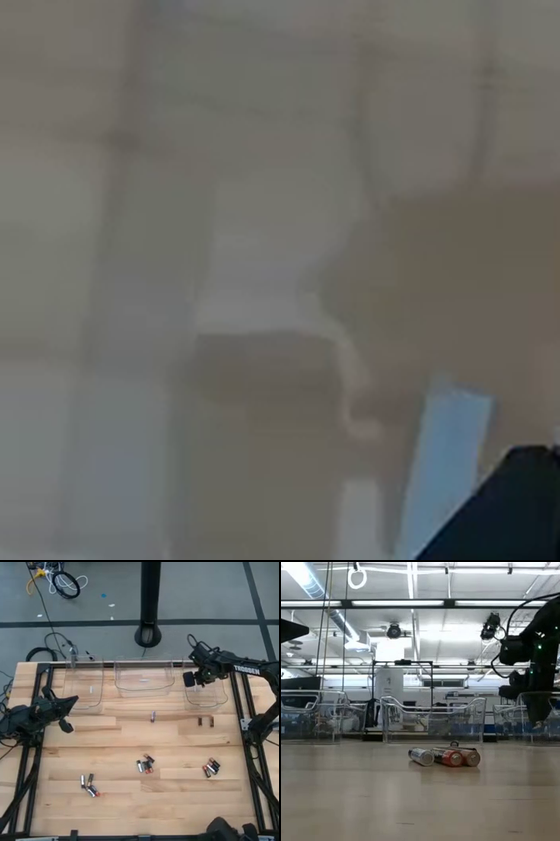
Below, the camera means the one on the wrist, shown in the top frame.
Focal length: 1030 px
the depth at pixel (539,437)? About 14.6 cm
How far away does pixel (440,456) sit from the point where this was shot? About 14.9 cm
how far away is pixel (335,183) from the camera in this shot About 15.3 cm
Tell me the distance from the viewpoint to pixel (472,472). About 14.8 cm
